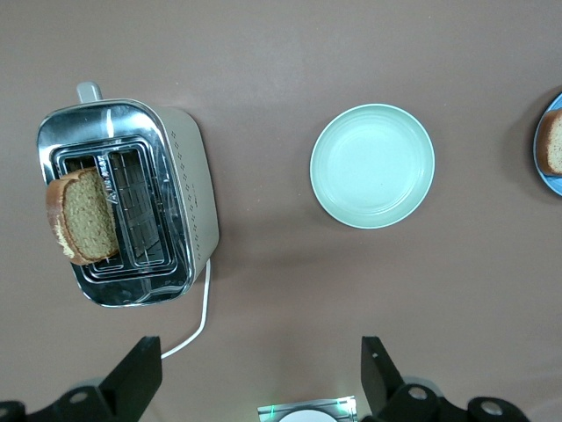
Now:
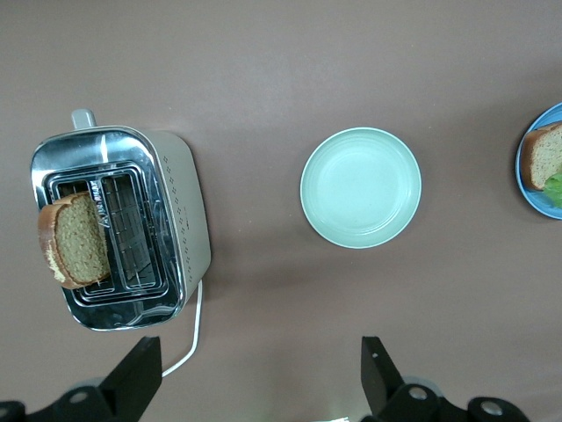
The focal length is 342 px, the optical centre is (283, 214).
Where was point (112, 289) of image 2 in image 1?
[121, 266]
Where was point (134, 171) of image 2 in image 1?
[142, 146]
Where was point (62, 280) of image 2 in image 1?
[71, 255]
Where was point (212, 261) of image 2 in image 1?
[220, 240]
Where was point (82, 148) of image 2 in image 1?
[88, 121]
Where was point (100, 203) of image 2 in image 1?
[108, 179]
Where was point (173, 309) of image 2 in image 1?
[181, 288]
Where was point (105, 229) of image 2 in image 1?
[113, 206]
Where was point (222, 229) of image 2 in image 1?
[230, 208]
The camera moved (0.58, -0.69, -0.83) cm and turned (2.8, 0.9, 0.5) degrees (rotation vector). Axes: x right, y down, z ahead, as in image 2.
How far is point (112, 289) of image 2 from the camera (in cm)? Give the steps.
In image 1: (121, 266)
Lens distortion: small
Corrected for the turn = (121, 266) rotated by (-2.8, -0.9, -0.5) degrees = (113, 285)
Disparity in y = 285 − 289 = -4 px, too small to triangulate
Depth by eye ≈ 41.7 cm
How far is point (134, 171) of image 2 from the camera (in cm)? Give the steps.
In image 1: (142, 146)
Lens distortion: small
Corrected for the turn = (142, 146) rotated by (-2.8, -0.9, -0.5) degrees = (136, 164)
Disparity in y = 164 − 171 = -7 px, too small to triangulate
Depth by eye ≈ 39.1 cm
